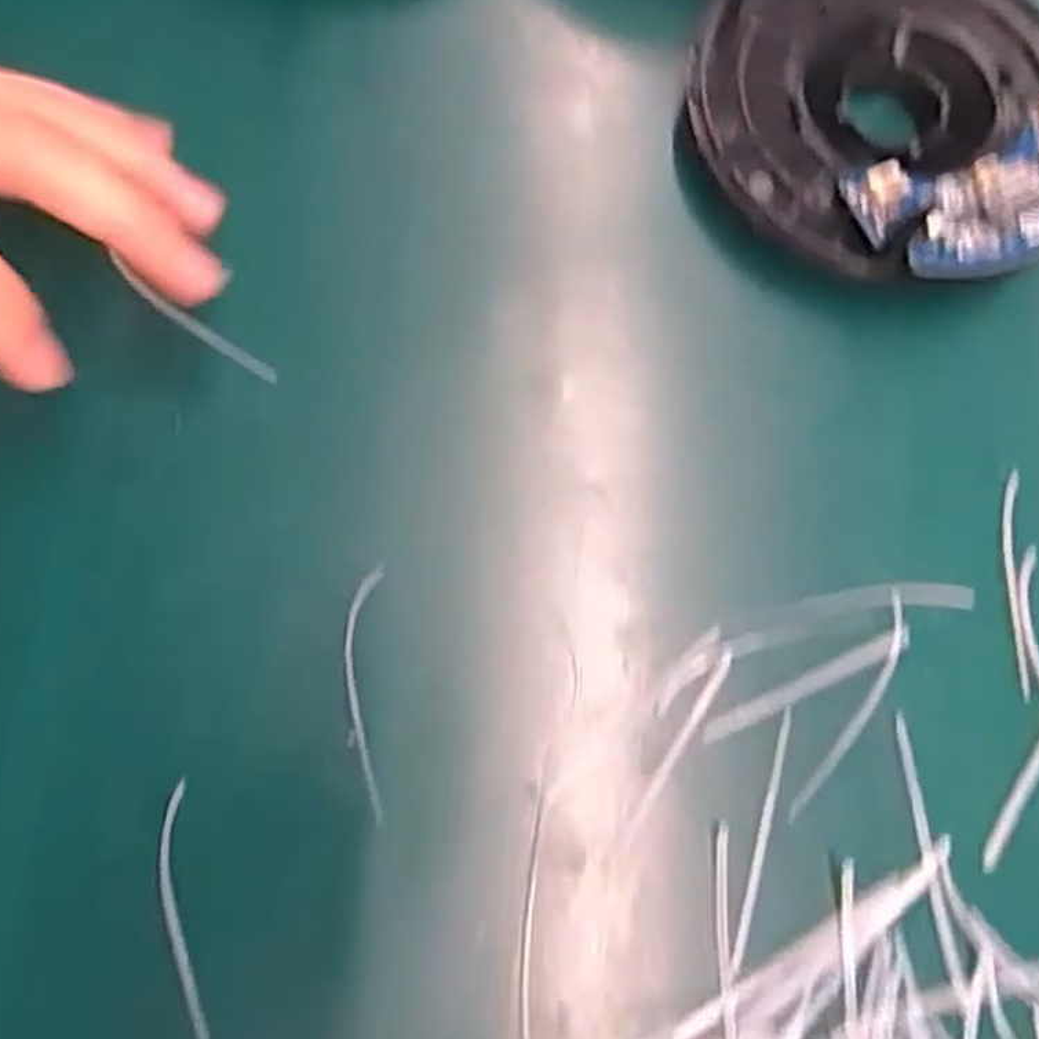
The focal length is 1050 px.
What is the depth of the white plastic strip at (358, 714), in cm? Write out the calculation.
Edge pixels: (376, 566), (374, 825)
Real span ≈ 5.4 cm
Span in pixels = sqrt((376 - 374)^2 + (825 - 566)^2) = 259 px
Distance from the camera = focal length * real span / span in pixels = 1050 * 5.4 / 259 = 21.9 cm
